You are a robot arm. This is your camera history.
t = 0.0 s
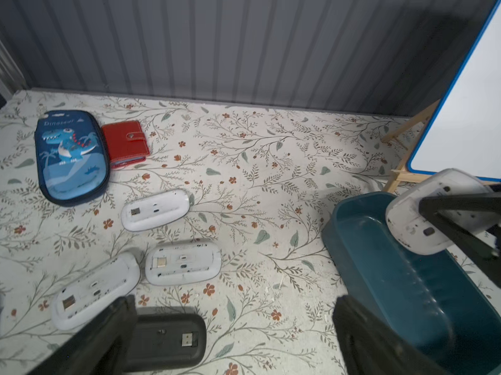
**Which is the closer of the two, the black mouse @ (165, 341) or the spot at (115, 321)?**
The spot at (115, 321).

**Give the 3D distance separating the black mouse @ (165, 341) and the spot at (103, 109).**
~0.481 meters.

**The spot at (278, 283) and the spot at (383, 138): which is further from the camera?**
The spot at (383, 138).

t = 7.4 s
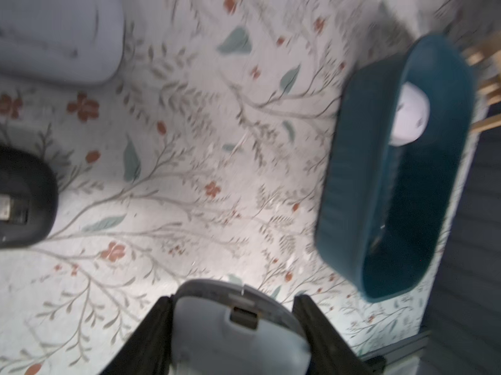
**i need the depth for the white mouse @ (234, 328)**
~0.067 meters.

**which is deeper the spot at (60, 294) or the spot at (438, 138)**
The spot at (438, 138).

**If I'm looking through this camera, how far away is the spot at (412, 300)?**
~0.451 meters.

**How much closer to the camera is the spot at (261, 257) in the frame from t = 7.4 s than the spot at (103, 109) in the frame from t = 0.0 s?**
0.244 meters.

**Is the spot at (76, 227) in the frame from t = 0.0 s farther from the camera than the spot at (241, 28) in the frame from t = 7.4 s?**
Yes.

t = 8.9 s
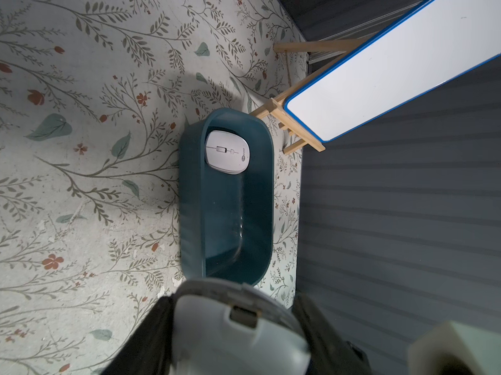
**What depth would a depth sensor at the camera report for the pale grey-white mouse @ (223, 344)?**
~0.067 meters.

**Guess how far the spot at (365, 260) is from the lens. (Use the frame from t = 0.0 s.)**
~0.388 meters.

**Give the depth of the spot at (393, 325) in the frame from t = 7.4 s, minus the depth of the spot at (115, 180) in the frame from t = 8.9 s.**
0.213 meters.

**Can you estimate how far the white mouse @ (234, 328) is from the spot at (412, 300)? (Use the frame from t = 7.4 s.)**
~0.530 meters.

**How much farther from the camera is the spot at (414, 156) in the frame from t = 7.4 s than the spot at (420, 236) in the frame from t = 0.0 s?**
0.078 meters.

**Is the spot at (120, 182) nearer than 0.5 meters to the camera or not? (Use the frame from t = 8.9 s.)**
Yes.

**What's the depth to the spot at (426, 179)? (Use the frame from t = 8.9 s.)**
~0.530 meters.

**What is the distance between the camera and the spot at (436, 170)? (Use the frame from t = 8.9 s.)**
~0.521 meters.

